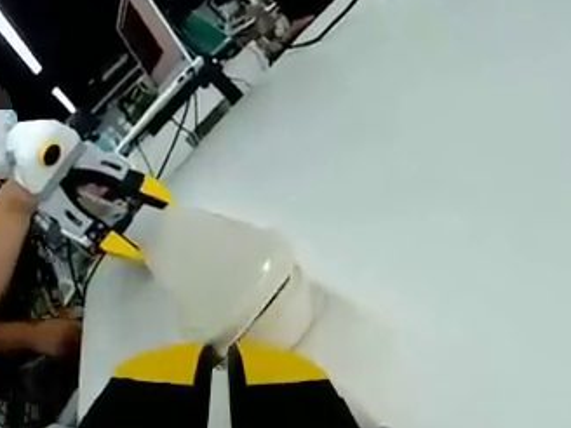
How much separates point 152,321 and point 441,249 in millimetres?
214

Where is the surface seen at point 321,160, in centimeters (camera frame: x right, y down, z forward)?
(2.5, -3.7, 25.5)

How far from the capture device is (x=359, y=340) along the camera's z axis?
12.5cm

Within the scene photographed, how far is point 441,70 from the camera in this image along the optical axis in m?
0.21

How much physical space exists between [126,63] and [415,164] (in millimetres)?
5538

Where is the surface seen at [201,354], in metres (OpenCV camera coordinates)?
(-0.025, 0.044, 0.106)

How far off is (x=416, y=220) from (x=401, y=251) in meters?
0.02

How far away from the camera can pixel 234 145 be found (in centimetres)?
47.9

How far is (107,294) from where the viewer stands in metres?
0.40

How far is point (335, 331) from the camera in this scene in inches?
5.38

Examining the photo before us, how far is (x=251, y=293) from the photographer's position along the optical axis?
0.12 m

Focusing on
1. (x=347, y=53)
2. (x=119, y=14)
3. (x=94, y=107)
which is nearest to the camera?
(x=347, y=53)

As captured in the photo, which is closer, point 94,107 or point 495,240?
point 495,240

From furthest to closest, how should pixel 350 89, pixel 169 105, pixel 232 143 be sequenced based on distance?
pixel 169 105 → pixel 232 143 → pixel 350 89

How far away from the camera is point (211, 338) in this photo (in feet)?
0.38

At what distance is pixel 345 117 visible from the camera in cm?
27.5

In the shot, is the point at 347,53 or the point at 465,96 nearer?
the point at 465,96

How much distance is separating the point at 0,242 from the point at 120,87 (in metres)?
5.17

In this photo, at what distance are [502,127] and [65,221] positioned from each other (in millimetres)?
360

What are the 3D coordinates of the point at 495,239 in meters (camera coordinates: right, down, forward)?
(0.072, 0.010, 0.111)

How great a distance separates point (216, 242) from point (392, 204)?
0.268 feet

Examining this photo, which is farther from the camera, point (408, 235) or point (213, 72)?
point (213, 72)

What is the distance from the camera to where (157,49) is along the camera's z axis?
72.3 cm
